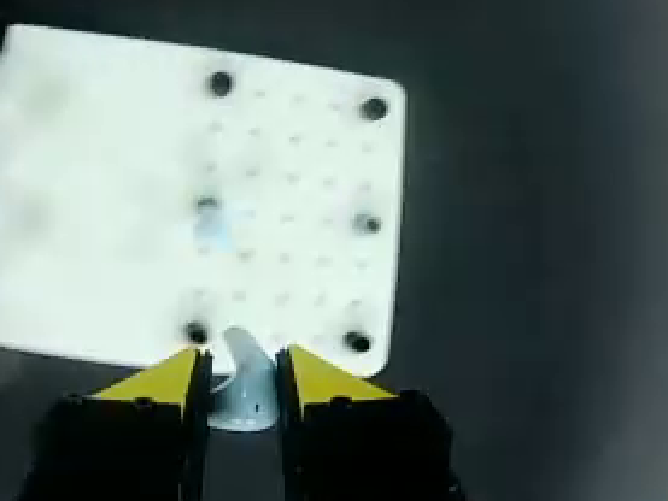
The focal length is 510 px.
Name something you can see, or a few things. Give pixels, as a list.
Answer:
- small pale earbud [239, 398]

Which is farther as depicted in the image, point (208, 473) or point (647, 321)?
point (647, 321)

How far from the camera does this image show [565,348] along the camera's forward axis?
321 mm

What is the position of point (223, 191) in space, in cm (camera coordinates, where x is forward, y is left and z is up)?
(23.4, 5.2, 2.7)

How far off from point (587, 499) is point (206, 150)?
1.280 feet

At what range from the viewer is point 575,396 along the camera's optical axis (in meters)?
0.328

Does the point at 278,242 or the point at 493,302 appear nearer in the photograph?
the point at 278,242

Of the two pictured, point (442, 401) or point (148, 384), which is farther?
point (442, 401)

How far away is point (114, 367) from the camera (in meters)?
0.226

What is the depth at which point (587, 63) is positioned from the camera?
32.7cm

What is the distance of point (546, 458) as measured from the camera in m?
0.322

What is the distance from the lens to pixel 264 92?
23.9 centimetres

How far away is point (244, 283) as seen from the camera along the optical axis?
240mm

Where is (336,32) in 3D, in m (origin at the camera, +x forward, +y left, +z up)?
(0.258, -0.003, 0.117)

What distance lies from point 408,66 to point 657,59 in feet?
0.888

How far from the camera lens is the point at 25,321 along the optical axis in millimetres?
205

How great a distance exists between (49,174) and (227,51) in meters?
0.108

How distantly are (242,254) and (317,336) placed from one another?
0.056 meters
